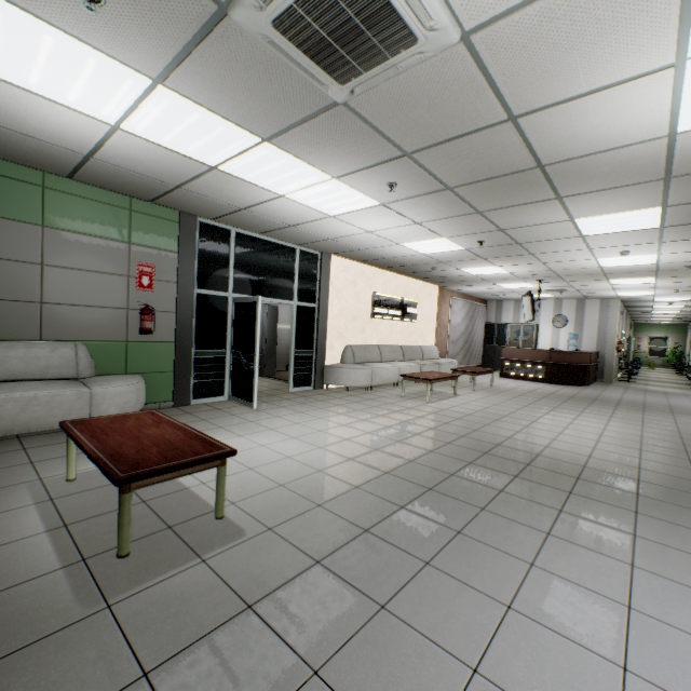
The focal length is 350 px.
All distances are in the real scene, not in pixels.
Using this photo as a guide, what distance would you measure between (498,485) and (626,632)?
5.61 feet

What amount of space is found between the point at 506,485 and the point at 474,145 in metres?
3.35

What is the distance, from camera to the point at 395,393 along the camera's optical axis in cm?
845

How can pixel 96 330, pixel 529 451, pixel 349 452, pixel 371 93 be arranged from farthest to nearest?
pixel 96 330 > pixel 529 451 > pixel 349 452 > pixel 371 93

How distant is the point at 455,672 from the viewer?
1.52 m

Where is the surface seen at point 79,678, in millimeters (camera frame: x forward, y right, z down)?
(1408, -1085, 1358)

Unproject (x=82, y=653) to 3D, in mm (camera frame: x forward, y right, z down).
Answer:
(1512, -1150, 1349)

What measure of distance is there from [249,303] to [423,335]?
7513 millimetres

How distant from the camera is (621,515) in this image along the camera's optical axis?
3016mm

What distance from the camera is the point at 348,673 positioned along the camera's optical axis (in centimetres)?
149

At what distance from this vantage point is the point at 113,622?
168 centimetres

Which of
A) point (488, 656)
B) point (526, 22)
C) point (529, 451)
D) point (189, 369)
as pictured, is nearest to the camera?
point (488, 656)

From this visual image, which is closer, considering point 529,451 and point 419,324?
point 529,451

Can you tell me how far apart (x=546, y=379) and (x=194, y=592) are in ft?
42.0

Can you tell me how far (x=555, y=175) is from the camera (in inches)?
148

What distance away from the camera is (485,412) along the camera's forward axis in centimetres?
683

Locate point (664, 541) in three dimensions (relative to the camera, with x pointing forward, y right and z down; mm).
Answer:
(2648, 2446, 1502)

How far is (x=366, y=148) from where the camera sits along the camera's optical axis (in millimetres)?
3436

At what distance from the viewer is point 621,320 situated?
50.9 ft

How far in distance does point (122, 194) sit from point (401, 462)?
545 centimetres

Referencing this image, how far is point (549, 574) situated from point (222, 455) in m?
2.31

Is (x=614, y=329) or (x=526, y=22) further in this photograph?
(x=614, y=329)

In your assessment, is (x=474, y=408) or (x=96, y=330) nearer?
(x=96, y=330)
